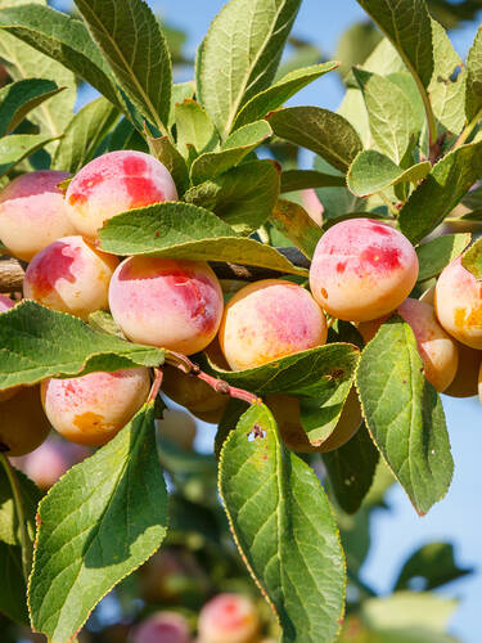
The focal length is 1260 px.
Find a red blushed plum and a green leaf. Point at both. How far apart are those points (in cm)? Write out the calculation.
Red blushed plum: at (166, 302), depth ~ 38.8 cm
Green leaf: at (185, 238), depth ~ 38.7 cm
Offset across the image ~ 2.1 cm
Depth offset = 38.8 - 38.7 = 0.1 cm
Distance = sqrt(offset across the image**2 + depth offset**2) = sqrt(2.1**2 + 0.1**2) = 2.1 cm
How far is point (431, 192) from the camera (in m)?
0.42
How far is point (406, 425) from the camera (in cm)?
38.9
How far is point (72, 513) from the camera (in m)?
0.39
